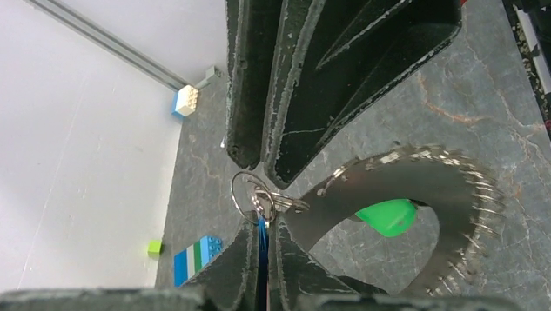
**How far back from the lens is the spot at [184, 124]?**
940 millimetres.

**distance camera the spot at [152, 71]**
943 millimetres.

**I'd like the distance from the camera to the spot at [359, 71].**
121 millimetres.

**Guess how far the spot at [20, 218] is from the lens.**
641 millimetres.

